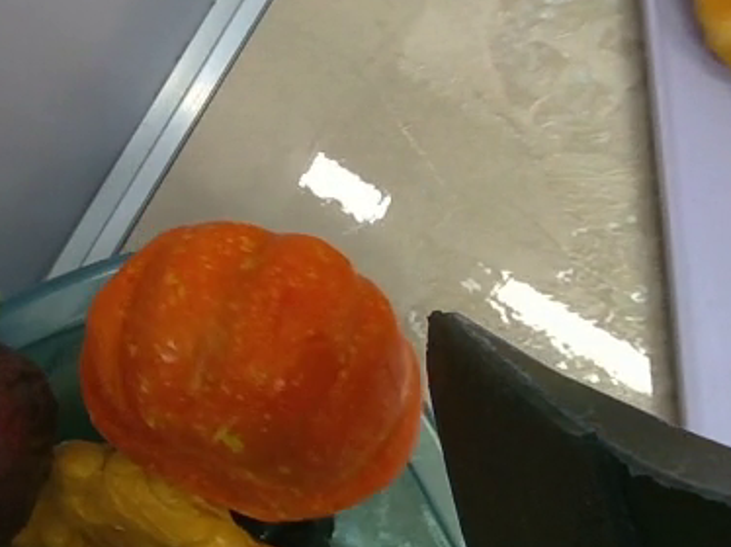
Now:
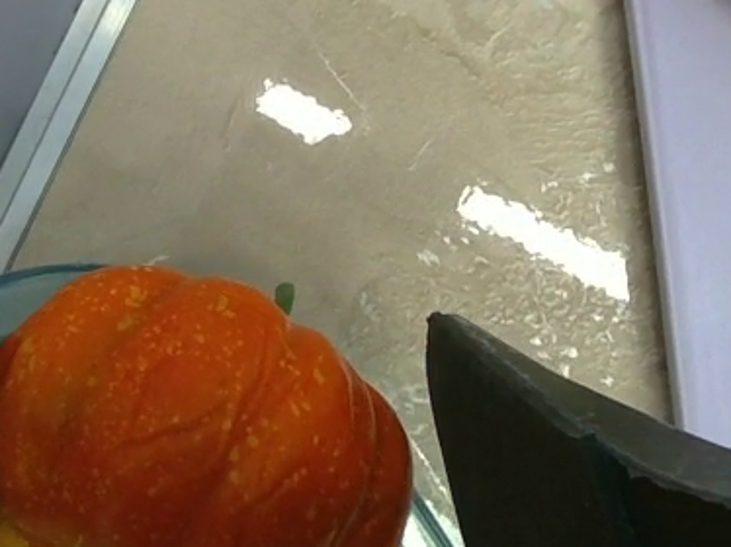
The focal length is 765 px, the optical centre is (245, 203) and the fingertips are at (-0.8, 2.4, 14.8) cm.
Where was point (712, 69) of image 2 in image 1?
[723, 141]
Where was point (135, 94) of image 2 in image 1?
[229, 130]
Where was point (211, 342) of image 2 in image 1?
[322, 279]
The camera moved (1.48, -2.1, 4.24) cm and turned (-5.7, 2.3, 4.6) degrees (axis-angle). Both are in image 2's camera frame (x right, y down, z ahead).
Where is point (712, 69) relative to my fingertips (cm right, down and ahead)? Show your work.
Same point in image 1: (723, 141)
Lens distortion: small
Without the rotation = (723, 141) rotated by (5.7, -2.3, -4.6) degrees = (679, 29)
Shift in y = 29 - 69 = -40 px
Pixels from centre = 29 - 203 = -174 px
Depth = (focal length * move down - pixels from centre * move ahead) / shift = (765 * (-2.1) - (-174) * 4.24) / (-40) = (-1606.5 - (-737.76)) / (-40) = -868.74 / (-40) = 21.7 cm
Right of the camera: about 13.4 cm
Down from the camera: about -3.9 cm
Offset = (right, down, depth) - fingertips = (13.4, -3.9, 21.7) - (-0.8, 2.4, 14.8) = (14.2, -6.3, 6.9) cm
Between the fingers? no
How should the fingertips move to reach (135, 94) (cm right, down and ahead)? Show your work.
Same point in image 1: (229, 130)
Lens distortion: small
Without the rotation = (229, 130) rotated by (5.7, -2.3, -4.6) degrees = (189, 55)
Shift in x = 189 - 135 = 54 px
Pixels from centre = 189 - 245 = -56 px
Depth = (focal length * move right - pixels from centre * move ahead) / shift = (765 * 1.48 - (-56) * 4.24) / 54 = (1132.2 - (-237.44)) / 54 = 1369.64 / 54 = 25.4 cm
Right of the camera = (x - centre x) * depth / focal length = (135 - 245) * 25.4 / 765 = -3.7 cm
Down from the camera = (y - centre y) * depth / focal length = (94 - 203) * 25.4 / 765 = -3.6 cm
Offset = (right, down, depth) - fingertips = (-3.7, -3.6, 25.4) - (-0.8, 2.4, 14.8) = (-2.9, -6.0, 10.6) cm
Between the fingers? no
